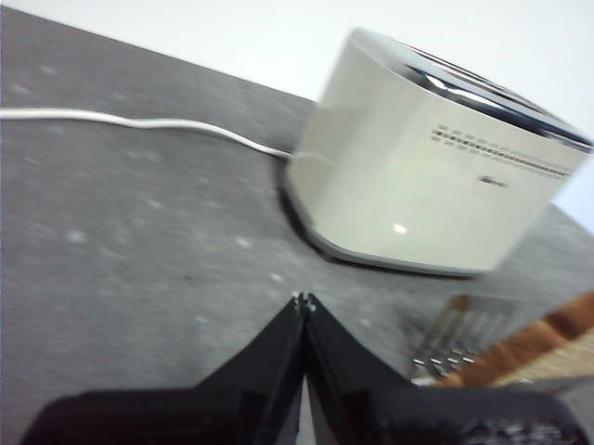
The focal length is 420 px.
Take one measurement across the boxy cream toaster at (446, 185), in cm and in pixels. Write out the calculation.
True span ≈ 24.0 cm
Edge pixels: (310, 120), (529, 225)
Apparent span = √((529 − 310)² + (225 − 120)²) = 243 px
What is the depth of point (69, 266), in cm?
26.5
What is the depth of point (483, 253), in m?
0.43
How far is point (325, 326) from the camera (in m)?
0.11
